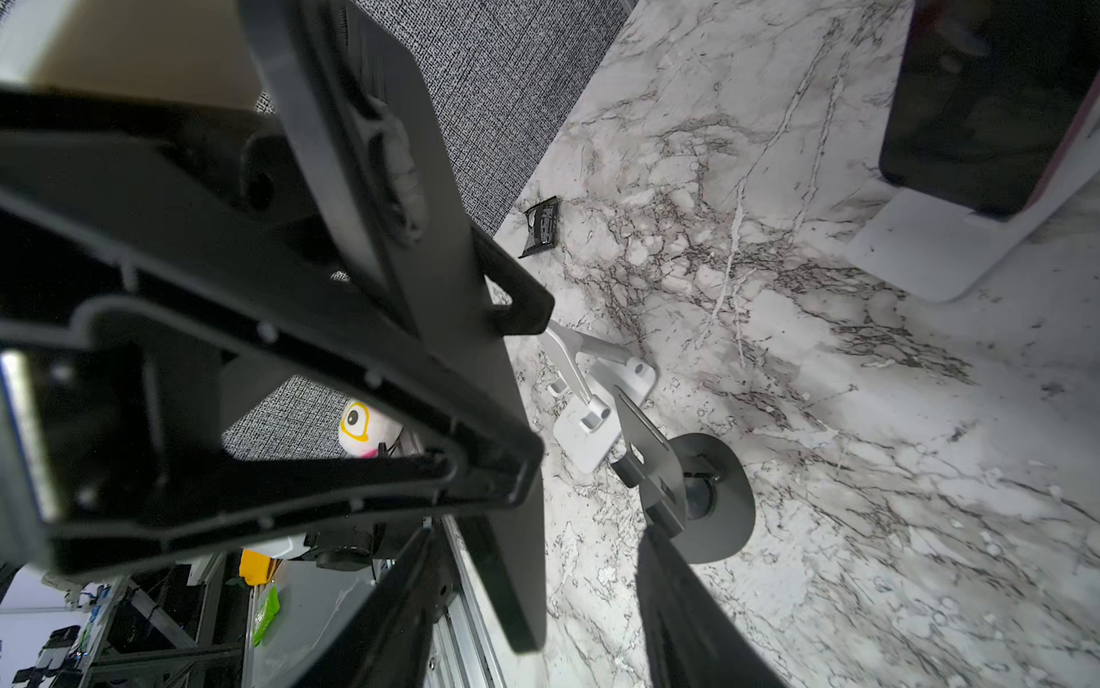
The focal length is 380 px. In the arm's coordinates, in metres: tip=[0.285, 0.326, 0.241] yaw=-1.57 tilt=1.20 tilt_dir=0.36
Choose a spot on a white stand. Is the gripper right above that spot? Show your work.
White stand: at (926, 245)
Going straight down, the gripper lands at: (530, 549)
Offset right in the image ≈ 0.141 m
Offset up in the image ≈ 0.160 m
Image right, in the arm's axes = (cos(yaw), sin(yaw)) = (cos(-1.57), sin(-1.57)) = (0.001, -1.000)
Image up, in the arm's axes = (-sin(yaw), cos(yaw)) = (1.000, 0.001)
Move = offset right × image right + offset up × image up = 0.141 × (0.001, -1.000) + 0.160 × (1.000, 0.001) = (0.160, -0.141) m
Target = tip + move = (0.285, 0.326) + (0.160, -0.141) = (0.445, 0.185) m
Length of the move = √(0.160² + (-0.141)²) = 0.213 m
Lined up (within 0.02 m)? 0.213 ≥ 0.02, so no
